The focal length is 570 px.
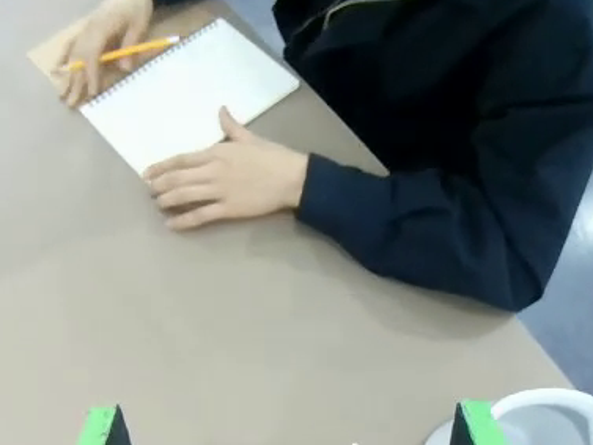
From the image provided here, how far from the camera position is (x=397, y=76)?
0.595 metres

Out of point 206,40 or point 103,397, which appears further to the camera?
point 206,40

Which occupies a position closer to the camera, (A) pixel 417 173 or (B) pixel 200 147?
(A) pixel 417 173

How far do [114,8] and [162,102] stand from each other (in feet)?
0.412

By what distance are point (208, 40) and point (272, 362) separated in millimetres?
396

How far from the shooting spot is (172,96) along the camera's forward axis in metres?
0.629

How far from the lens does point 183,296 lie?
0.528m

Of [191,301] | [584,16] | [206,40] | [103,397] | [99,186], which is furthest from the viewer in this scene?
[206,40]

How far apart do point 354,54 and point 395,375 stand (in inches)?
13.88

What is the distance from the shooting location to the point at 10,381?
0.475 m

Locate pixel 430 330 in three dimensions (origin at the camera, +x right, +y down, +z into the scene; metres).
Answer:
(0.128, 0.103, 0.532)

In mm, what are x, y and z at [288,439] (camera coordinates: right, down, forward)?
(-9, 189, 476)

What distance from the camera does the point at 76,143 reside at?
1.950ft

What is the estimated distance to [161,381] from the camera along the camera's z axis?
489mm

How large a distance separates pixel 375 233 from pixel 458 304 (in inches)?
4.64

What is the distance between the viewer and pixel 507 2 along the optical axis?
1.525 ft

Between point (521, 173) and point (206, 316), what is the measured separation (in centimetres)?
31.6

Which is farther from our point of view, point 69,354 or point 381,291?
point 381,291

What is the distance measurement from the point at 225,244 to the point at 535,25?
1.157 ft

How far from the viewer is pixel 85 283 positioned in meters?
0.525

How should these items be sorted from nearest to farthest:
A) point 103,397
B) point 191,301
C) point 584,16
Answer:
point 584,16
point 103,397
point 191,301

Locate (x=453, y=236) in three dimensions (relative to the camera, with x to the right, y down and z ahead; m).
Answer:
(0.138, 0.011, 0.492)

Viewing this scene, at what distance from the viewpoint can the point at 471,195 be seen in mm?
514
